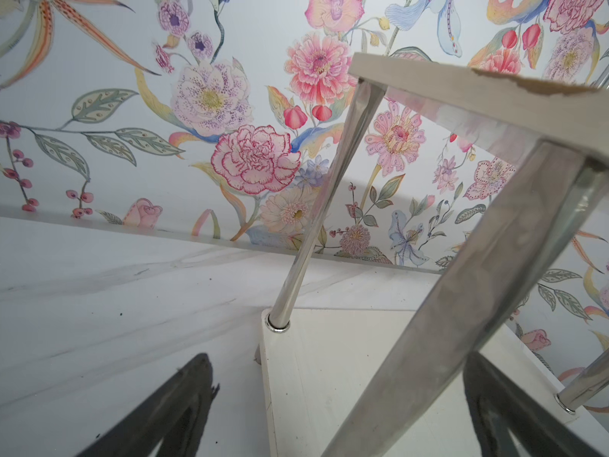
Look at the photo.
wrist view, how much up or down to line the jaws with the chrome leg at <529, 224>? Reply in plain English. It's 4.6 centimetres up.
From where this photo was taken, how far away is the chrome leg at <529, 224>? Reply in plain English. Approximately 9.0 centimetres.
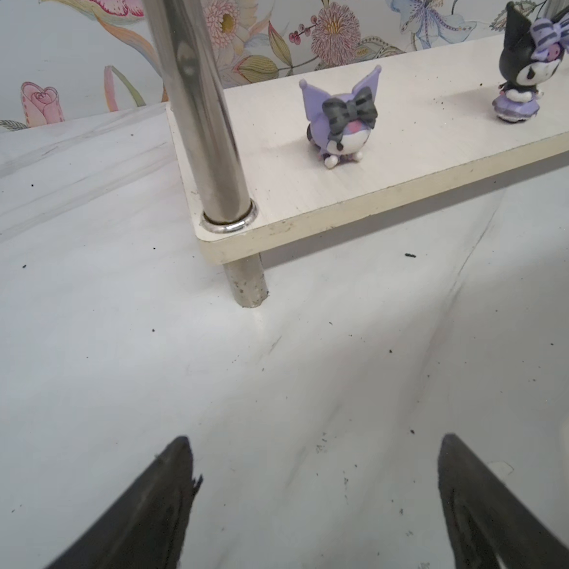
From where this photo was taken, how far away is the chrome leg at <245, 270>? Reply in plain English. Approximately 19.6 centimetres.
